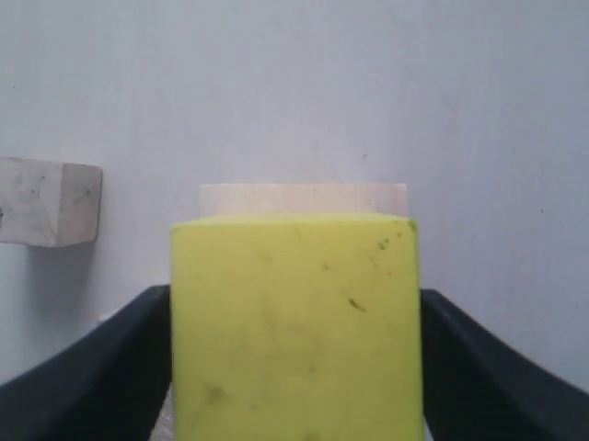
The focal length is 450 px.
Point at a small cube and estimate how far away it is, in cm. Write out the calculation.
Location: (50, 199)
Endpoints: (44, 246), (51, 162)
Size in the image = sqrt((51 - 44)**2 + (246 - 162)**2) = 84 px
True size ~ 3.9 cm
Distance from the camera = focal length * true size / size in the image = 450 * 3.9 / 84 = 20.9 cm
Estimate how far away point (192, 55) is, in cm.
24.8
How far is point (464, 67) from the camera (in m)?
0.245
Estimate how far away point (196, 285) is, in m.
0.106
